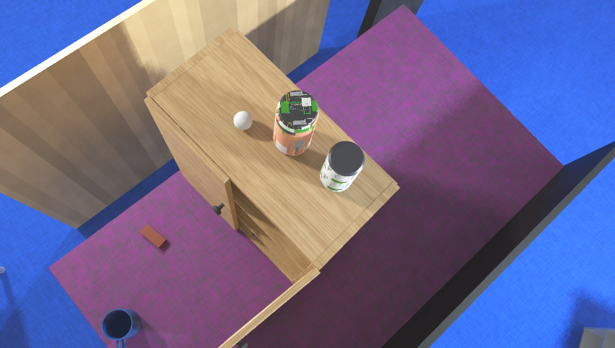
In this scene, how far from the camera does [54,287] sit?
2.163 m

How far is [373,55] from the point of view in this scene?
171.8cm

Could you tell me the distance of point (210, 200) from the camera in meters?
1.401

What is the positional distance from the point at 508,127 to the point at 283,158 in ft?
3.444

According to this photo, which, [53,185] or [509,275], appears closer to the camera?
[53,185]

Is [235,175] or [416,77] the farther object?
[416,77]

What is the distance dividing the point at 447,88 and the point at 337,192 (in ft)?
3.053

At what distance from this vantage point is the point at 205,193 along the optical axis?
54.23 inches

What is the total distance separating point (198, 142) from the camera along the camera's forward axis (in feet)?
3.153

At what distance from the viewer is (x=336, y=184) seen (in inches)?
35.72

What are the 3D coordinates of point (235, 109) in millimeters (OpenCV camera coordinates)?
(-147, -133, 989)

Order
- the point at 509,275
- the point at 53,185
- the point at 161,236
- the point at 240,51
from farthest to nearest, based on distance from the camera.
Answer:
the point at 509,275 → the point at 53,185 → the point at 161,236 → the point at 240,51

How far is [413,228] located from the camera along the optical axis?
1556 millimetres

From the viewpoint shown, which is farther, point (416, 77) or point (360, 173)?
point (416, 77)

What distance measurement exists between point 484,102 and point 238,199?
3.373 ft

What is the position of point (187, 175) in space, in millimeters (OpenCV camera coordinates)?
(-344, 3, 1387)

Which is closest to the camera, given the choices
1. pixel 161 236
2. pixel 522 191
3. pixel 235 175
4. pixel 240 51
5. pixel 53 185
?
pixel 235 175

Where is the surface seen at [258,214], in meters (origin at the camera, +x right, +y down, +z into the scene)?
(-0.114, 0.093, 1.122)

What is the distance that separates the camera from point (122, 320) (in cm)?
138.7

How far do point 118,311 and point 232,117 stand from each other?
73.6 cm

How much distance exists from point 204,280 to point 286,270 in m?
0.244

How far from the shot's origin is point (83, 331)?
212.5 cm

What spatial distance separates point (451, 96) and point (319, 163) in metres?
0.911
